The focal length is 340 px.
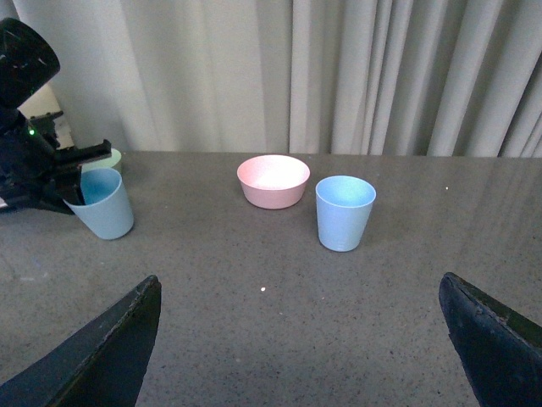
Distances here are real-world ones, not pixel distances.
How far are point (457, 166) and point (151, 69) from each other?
2.144 ft

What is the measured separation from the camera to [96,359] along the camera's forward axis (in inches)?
2.66

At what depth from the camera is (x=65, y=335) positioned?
358mm

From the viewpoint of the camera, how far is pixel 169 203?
1.899 ft

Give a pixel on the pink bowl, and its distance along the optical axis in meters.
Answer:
(272, 180), 0.626 meters

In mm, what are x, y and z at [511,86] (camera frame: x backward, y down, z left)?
(-615, -222, -443)

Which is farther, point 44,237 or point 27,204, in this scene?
point 44,237

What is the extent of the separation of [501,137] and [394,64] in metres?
0.285

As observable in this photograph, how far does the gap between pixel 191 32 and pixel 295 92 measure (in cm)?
22.4

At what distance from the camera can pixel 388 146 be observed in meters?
0.737

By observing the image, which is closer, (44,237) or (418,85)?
(44,237)

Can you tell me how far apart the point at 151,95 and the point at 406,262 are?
1.882 ft

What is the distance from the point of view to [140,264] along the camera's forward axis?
1.474ft

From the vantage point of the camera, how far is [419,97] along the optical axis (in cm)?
65.5

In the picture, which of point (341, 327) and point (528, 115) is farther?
point (528, 115)

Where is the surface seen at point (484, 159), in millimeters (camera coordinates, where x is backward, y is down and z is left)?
(-723, -103, -462)

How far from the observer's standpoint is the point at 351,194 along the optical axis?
0.476 metres

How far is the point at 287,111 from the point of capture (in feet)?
2.308
